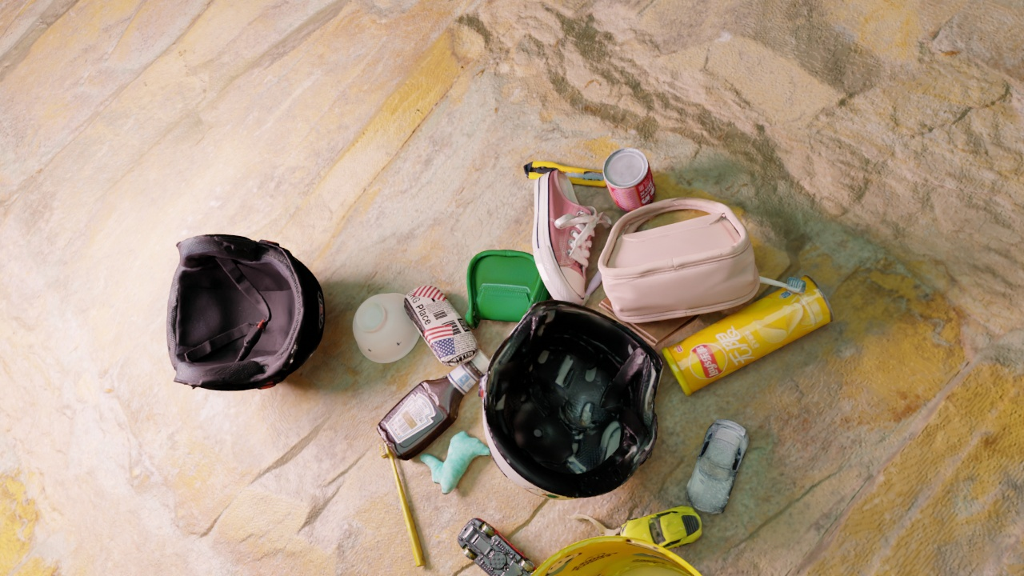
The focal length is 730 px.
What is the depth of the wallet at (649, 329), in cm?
101.3
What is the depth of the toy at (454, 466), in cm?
106.0
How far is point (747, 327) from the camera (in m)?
0.929
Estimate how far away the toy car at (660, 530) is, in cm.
92.6
